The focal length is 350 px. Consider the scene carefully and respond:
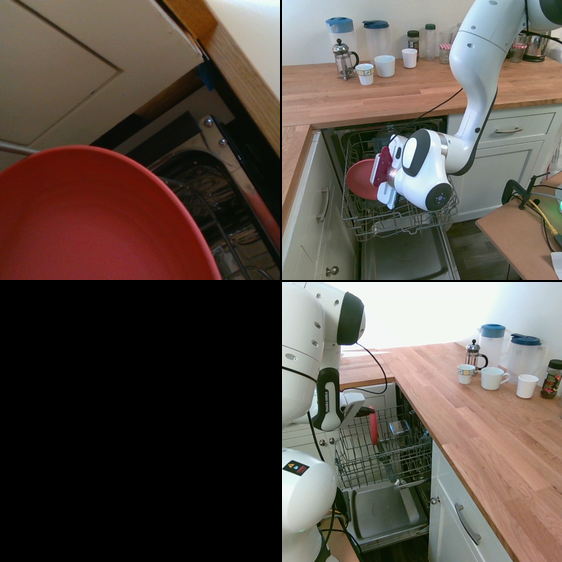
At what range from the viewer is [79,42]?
10.47 inches

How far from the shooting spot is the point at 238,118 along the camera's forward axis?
1.323 ft

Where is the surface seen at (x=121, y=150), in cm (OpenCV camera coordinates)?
(-2.3, 1.3, 43.8)

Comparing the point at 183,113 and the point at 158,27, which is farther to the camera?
the point at 183,113

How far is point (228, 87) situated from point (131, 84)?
100mm

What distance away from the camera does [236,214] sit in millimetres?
411

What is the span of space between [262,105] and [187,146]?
0.09 m

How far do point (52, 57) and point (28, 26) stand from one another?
0.114 feet

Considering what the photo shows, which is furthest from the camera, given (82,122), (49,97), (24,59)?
(82,122)

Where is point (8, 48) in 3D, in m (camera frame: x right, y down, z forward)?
(-0.091, -0.064, 0.244)

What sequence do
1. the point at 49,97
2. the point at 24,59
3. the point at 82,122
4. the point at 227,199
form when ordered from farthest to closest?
the point at 227,199 > the point at 82,122 > the point at 49,97 > the point at 24,59

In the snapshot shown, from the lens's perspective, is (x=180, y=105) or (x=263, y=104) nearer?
(x=263, y=104)

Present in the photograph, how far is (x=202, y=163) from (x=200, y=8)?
16.2 cm

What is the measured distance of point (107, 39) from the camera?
0.899 feet

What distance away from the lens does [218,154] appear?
0.36m

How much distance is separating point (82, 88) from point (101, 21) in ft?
0.23

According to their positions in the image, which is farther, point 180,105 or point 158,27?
point 180,105

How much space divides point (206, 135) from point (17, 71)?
0.655 feet

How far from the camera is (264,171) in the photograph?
0.36 m

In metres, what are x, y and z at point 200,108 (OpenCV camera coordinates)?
(0.070, -0.036, 0.412)

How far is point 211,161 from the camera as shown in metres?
0.38

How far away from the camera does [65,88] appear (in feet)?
0.99

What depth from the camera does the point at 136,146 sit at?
1.408ft
